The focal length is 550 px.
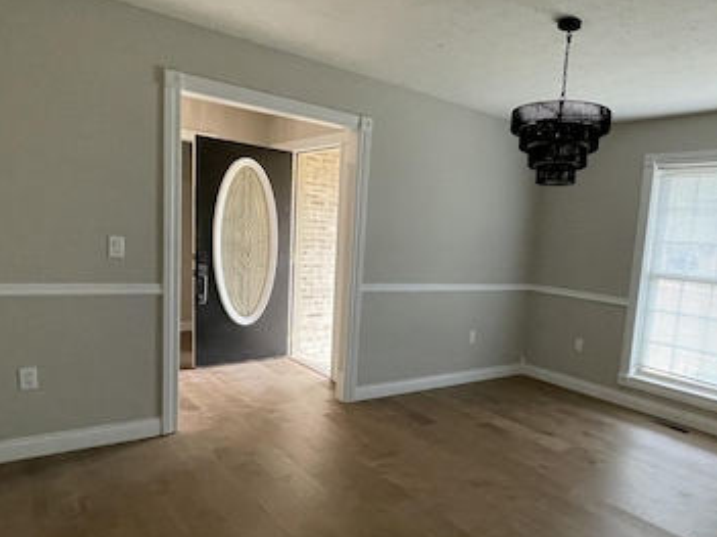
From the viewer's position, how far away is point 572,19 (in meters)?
2.61

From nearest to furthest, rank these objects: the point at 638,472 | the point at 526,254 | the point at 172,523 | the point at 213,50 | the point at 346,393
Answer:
the point at 172,523 < the point at 638,472 < the point at 213,50 < the point at 346,393 < the point at 526,254

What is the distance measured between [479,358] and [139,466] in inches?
117

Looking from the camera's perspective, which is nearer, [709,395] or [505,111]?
[709,395]

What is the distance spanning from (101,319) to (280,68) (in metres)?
1.84

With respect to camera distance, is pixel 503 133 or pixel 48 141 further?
pixel 503 133

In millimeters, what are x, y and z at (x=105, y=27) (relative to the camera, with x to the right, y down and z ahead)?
(-1238, -1205, 3209)

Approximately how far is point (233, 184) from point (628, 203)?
3.53 metres

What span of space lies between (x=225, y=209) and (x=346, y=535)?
3650mm

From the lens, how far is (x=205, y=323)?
520 centimetres

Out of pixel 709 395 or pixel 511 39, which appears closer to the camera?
pixel 511 39

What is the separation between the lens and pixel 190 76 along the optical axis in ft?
11.2

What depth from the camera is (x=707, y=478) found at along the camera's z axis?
9.36 feet

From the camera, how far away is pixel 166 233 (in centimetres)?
341

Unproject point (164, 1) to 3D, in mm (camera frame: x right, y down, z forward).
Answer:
(-933, -1335, 3149)

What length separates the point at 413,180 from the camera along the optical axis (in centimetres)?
436

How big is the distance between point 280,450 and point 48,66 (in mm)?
2295

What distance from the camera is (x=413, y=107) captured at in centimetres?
431

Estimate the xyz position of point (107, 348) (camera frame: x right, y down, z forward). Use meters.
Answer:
(-1.36, 0.47, 3.35)

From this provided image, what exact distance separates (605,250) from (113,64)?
373cm

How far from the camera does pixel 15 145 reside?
3.04 m

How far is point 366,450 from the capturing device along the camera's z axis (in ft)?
10.8

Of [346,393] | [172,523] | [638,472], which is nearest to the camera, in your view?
[172,523]
